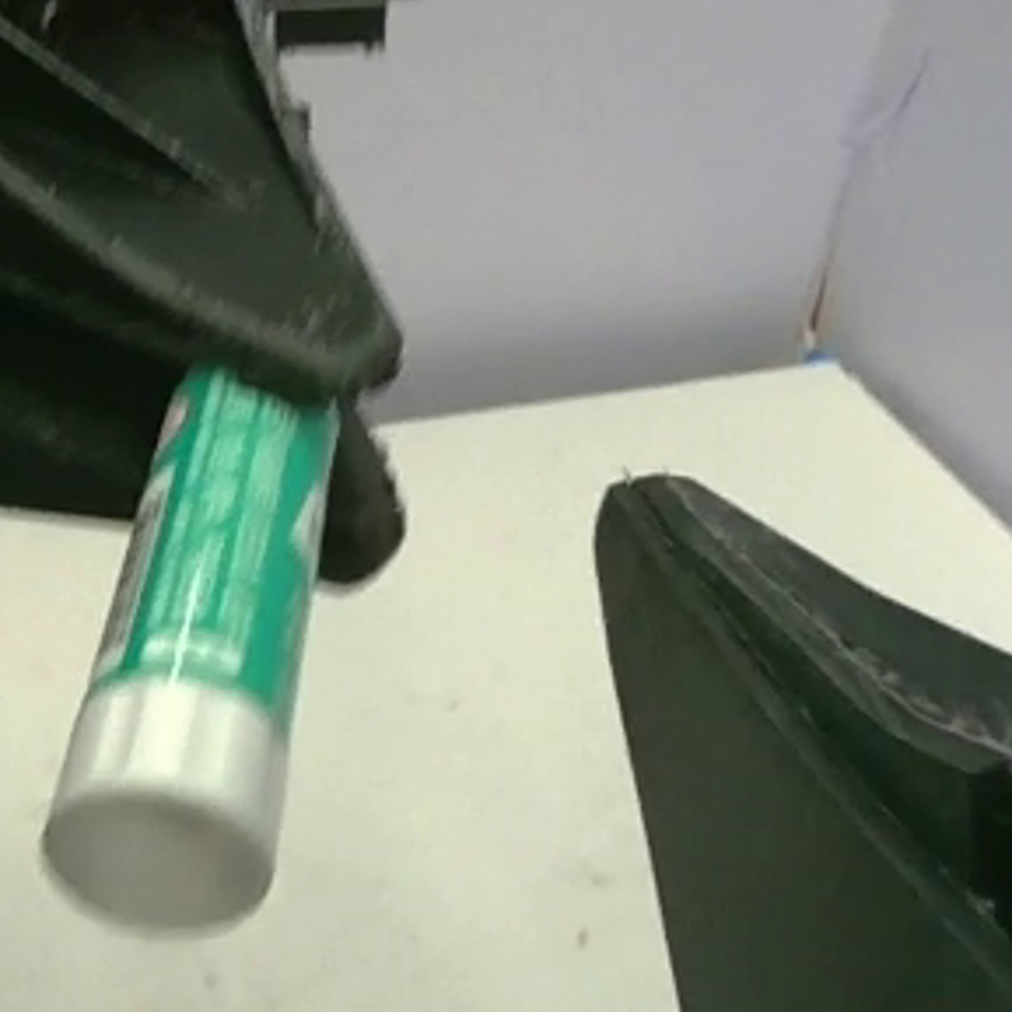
Q1. The small white cap seen at (x=159, y=842) — how wide is it in reality?
A. 0.018m B. 0.030m
A1. A. 0.018m

